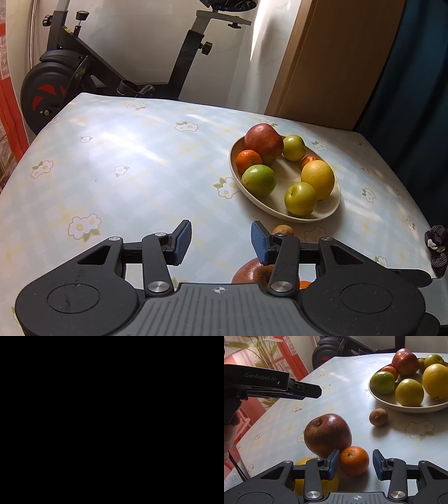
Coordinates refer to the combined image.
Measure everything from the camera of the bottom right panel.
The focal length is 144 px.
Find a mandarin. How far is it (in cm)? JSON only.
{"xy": [353, 461], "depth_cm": 13.3}
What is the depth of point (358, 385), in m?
0.351
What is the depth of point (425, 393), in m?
0.241
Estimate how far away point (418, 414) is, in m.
0.216
